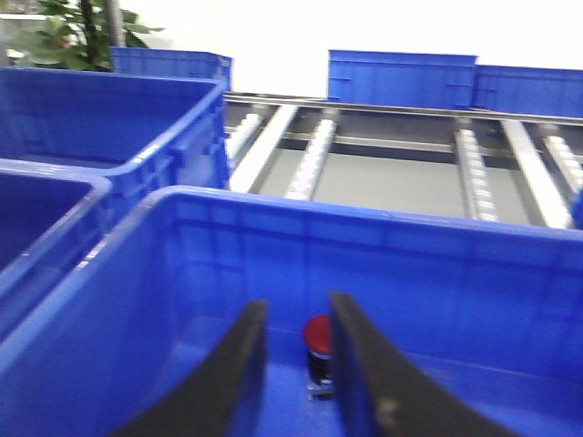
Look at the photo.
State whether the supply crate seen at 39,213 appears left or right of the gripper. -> left
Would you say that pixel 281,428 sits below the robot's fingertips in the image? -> yes
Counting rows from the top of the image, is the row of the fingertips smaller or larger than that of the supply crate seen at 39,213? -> larger
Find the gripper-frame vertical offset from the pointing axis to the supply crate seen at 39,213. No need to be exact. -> down 4 inches
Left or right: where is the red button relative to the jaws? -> right
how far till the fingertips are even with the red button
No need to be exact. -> around 9 inches
